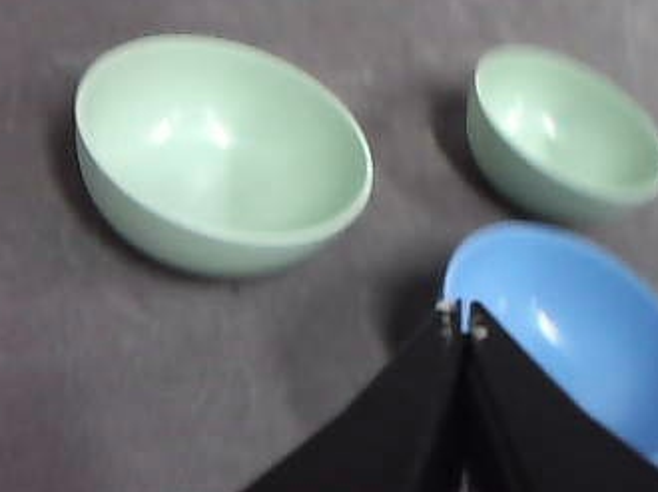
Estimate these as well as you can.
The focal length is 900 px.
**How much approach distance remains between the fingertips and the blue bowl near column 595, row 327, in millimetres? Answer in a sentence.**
The remaining forward travel before the fingers are even with the blue bowl near column 595, row 327 is 298 mm.

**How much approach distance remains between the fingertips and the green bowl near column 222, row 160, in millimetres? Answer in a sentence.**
The remaining forward travel before the fingers are even with the green bowl near column 222, row 160 is 323 mm.

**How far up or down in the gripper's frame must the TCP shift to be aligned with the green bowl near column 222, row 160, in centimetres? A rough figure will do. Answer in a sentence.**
The up/down move of the end effector in its own frame that lines it up with the green bowl near column 222, row 160 is 10 cm down.

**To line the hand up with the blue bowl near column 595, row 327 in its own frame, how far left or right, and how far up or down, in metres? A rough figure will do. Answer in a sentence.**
To line the gripper up with the blue bowl near column 595, row 327 in its own frame, it should move 0.07 m right and 0.18 m down.

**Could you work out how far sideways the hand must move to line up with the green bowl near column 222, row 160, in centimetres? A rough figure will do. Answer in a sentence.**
Measured sideways from the fingers, the position of the green bowl near column 222, row 160 is 12 cm left.

